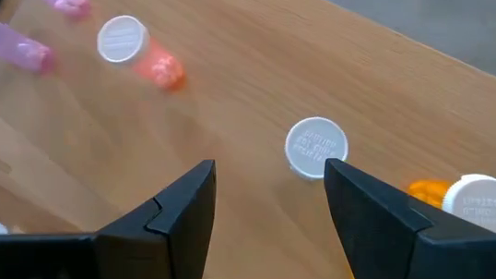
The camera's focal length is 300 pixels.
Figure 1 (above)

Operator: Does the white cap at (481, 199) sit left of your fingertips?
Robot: Nope.
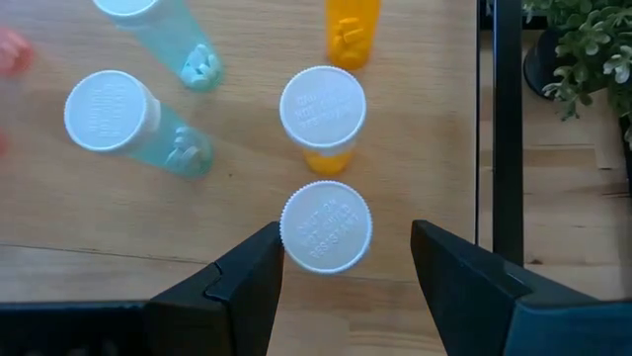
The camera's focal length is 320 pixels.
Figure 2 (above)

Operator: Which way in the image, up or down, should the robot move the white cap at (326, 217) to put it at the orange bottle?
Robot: up
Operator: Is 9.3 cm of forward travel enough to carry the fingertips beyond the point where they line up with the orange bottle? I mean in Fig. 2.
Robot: Yep.
